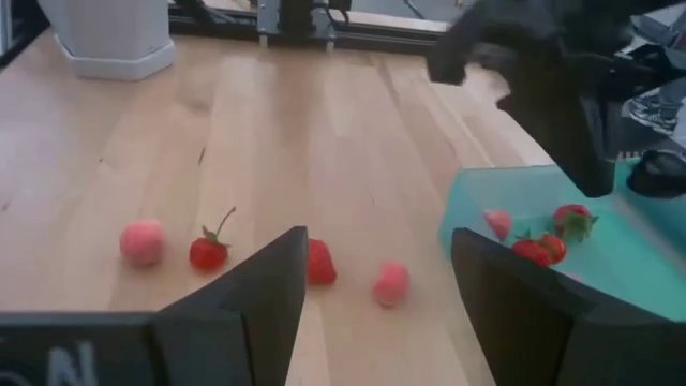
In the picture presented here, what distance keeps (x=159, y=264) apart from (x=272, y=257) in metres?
0.218

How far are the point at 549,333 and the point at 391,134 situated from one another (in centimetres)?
38.8

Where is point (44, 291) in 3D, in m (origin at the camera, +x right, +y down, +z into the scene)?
(-0.200, 0.067, 0.231)

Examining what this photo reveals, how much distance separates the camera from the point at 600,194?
0.207 m

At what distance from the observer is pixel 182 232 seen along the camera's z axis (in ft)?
0.928

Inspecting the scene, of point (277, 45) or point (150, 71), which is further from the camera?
point (277, 45)

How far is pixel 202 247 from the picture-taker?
0.838 ft

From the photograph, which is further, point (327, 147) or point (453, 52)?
point (327, 147)

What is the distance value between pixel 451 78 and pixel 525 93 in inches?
1.94

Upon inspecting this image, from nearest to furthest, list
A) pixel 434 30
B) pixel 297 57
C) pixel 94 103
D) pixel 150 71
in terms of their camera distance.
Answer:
pixel 94 103, pixel 150 71, pixel 297 57, pixel 434 30

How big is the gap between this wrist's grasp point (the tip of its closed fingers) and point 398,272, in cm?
15.9

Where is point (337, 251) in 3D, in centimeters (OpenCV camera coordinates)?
(-0.5, 5.0, 29.7)

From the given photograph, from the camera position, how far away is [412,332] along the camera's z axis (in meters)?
0.255

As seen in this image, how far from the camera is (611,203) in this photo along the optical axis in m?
0.396

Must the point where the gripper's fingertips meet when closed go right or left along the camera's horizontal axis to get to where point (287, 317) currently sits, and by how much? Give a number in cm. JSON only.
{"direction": "left", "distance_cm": 2.5}

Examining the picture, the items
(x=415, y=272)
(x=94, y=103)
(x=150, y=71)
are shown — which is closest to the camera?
(x=415, y=272)

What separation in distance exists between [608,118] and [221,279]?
24.3cm

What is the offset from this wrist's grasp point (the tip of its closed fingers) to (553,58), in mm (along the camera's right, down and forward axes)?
(111, -96, 91)

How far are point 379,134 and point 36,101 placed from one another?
1.234 ft

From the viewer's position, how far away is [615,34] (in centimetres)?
21.5

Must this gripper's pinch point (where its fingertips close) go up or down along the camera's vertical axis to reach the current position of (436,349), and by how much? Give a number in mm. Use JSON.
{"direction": "down", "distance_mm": 94}

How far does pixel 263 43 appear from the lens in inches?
21.42

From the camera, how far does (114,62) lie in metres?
0.402

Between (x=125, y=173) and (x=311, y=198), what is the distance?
0.561 feet

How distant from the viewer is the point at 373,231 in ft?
1.047

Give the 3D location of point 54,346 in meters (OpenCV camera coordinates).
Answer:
(-0.030, 0.016, 0.035)

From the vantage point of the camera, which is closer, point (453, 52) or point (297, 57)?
point (453, 52)
